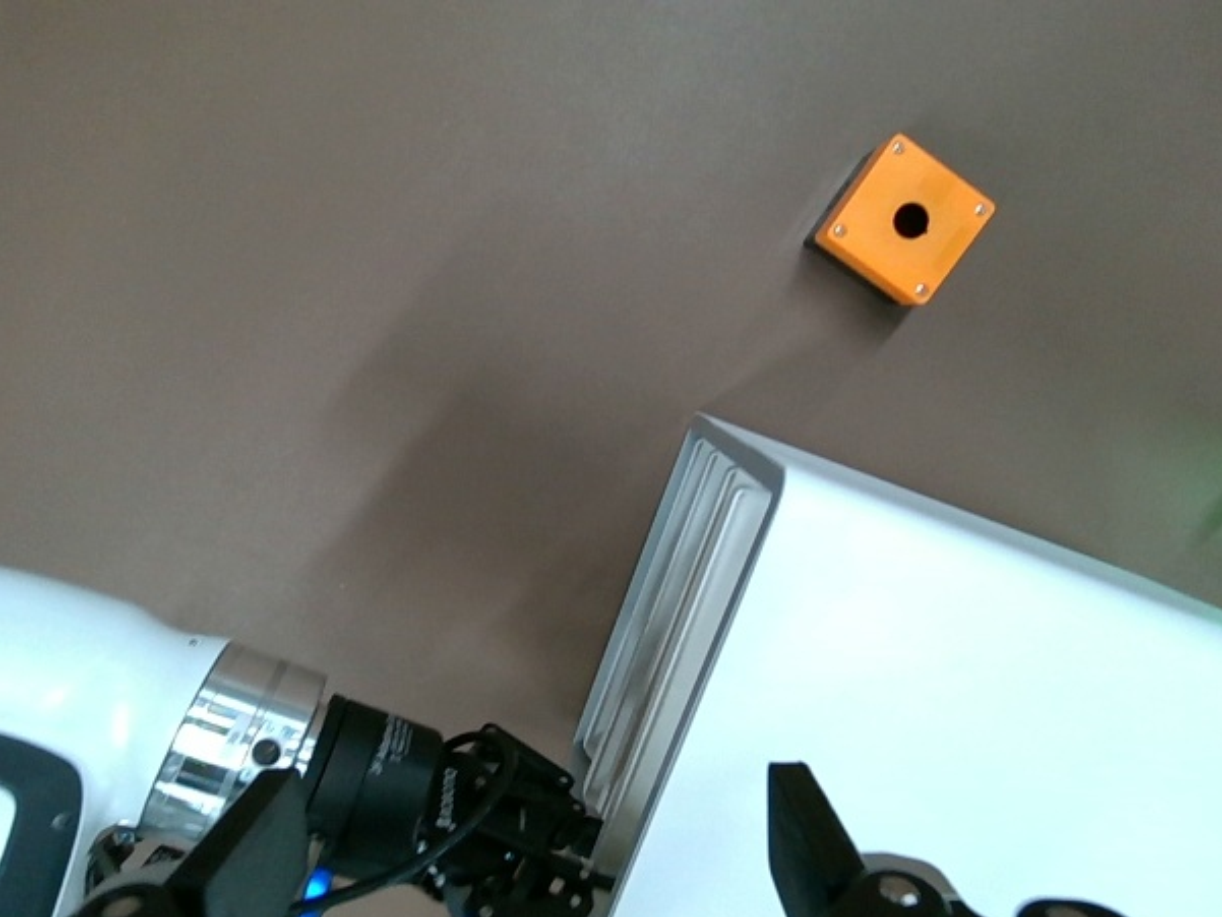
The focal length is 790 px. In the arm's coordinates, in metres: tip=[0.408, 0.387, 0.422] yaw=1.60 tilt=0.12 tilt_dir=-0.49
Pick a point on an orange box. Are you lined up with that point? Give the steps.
Orange box: at (905, 218)
Spot straight below the gripper: (603, 444)
Error right in the picture ~ 0.189 m
Error up in the picture ~ 0.151 m
Picture right, in the arm's axes = (cos(yaw), sin(yaw)) = (cos(1.60), sin(1.60)) = (-0.029, 1.000)
Picture up, in the arm's axes = (-sin(yaw), cos(yaw)) = (-1.000, -0.029)
Move = error right * picture right + error up * picture up = 0.189 * (-0.029, 1.000) + 0.151 * (-1.000, -0.029) = (-0.156, 0.185) m
New position = tip + move = (0.408, 0.387) + (-0.156, 0.185) = (0.252, 0.572) m
Length of the move = sqrt((-0.156)**2 + 0.185**2) = 0.242 m
Lined up (within 0.02 m)? 0.242 >= 0.02, so no
